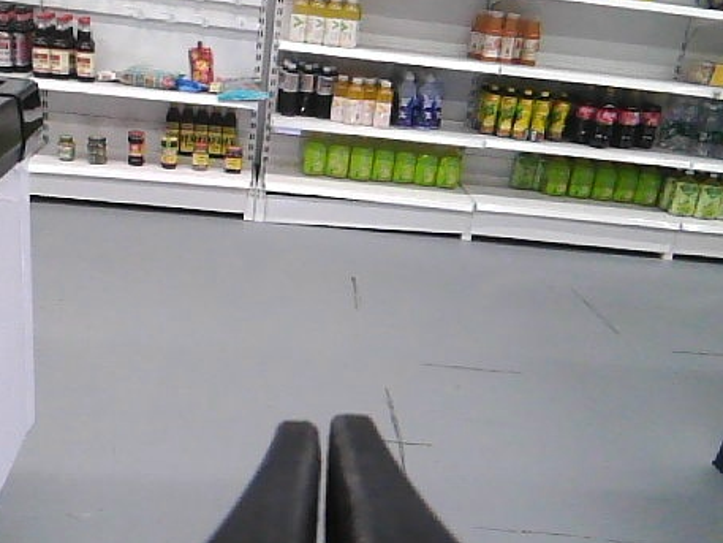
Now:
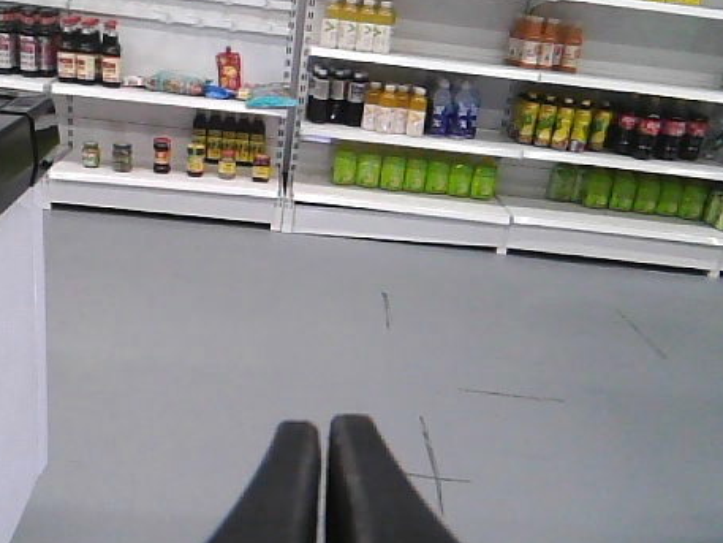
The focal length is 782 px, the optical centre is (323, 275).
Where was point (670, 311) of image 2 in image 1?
[624, 291]
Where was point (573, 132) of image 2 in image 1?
[533, 122]
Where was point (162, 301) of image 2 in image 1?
[138, 287]
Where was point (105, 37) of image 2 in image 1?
[79, 33]
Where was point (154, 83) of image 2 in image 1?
[127, 77]
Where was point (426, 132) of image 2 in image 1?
[392, 123]
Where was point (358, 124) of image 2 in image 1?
[327, 116]
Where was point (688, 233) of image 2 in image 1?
[643, 218]
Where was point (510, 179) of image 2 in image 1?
[473, 168]
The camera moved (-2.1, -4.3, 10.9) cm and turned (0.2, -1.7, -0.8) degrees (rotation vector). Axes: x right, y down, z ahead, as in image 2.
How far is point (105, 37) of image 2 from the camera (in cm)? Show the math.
In image 1: (79, 33)
Lens distortion: small
With the camera's turn undone = (79, 33) rotated by (-0.2, 1.7, 0.8) degrees = (108, 35)
Shift in x = 108 - 105 = 3 px, too small to triangulate
Estimated depth ≈ 297.6 cm
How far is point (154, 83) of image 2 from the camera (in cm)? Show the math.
In image 1: (127, 77)
Lens distortion: small
With the camera's turn undone = (127, 77) rotated by (-0.2, 1.7, 0.8) degrees = (154, 79)
Shift in y = 79 - 83 = -4 px, too small to triangulate
Estimated depth ≈ 306.3 cm
